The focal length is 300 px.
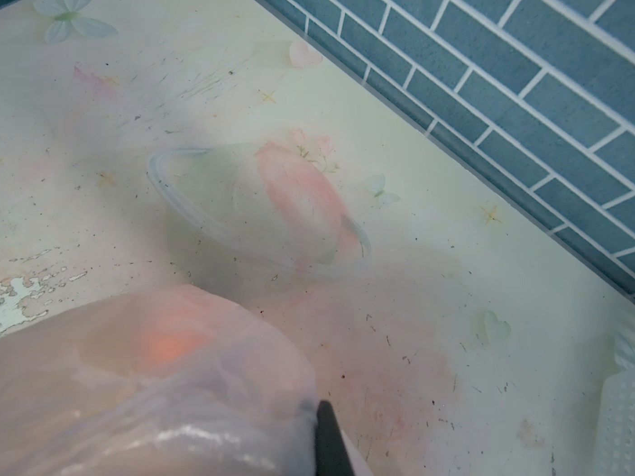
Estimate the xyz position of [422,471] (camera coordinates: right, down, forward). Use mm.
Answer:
(99, 207, 293)

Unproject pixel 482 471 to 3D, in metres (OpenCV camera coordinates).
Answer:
(0.161, 0.212, 0.303)

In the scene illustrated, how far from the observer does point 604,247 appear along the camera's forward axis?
1.291 feet

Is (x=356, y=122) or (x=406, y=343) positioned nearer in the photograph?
(x=406, y=343)

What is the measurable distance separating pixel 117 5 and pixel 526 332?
26.70 inches

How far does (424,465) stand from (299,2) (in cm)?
56.6

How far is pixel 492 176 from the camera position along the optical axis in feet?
1.419

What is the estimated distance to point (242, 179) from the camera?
0.366m

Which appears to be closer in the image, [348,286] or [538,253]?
[348,286]

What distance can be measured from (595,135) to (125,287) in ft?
1.651

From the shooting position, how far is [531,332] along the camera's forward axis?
36.6 centimetres

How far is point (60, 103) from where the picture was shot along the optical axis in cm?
35.6

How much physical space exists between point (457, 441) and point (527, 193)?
0.983 feet

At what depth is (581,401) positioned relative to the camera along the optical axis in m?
0.347

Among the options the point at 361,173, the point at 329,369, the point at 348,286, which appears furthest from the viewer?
the point at 361,173

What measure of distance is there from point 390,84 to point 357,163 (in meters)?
0.130

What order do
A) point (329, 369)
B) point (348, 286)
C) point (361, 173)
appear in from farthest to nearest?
1. point (361, 173)
2. point (348, 286)
3. point (329, 369)

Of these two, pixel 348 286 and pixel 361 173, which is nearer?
pixel 348 286

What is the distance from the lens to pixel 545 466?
0.316 metres

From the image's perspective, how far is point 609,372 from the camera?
14.41 inches

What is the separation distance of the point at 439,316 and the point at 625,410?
0.187m

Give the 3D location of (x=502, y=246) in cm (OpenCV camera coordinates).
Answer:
(23.4, 1.0, 39.7)

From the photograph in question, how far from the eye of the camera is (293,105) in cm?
42.0
